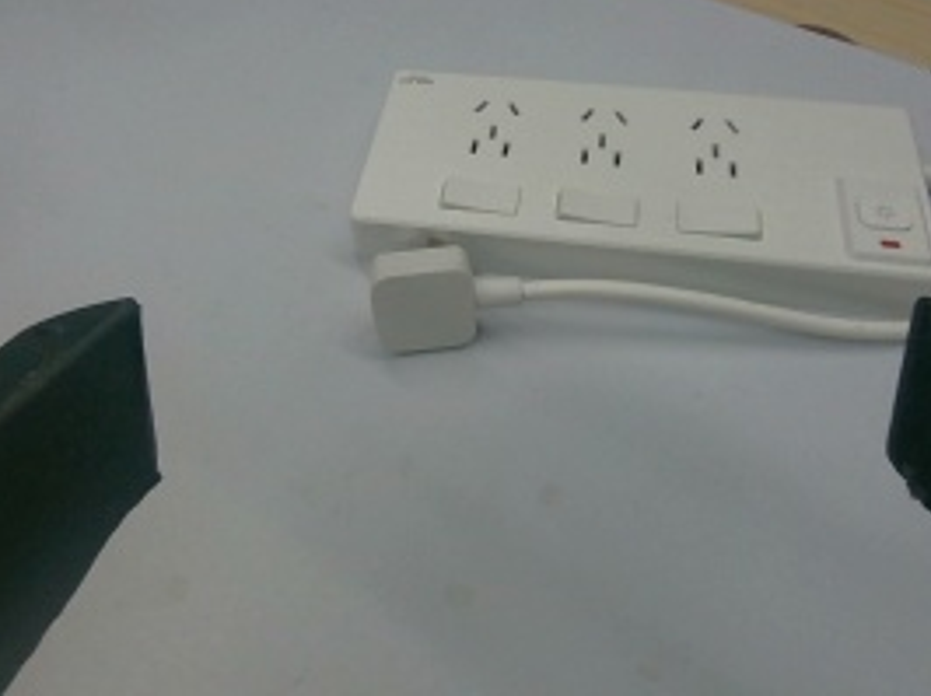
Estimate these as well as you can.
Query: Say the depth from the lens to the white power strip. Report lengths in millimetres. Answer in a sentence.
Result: It's about 281mm away.
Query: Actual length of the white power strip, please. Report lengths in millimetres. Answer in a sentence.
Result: It comes to about 208mm.
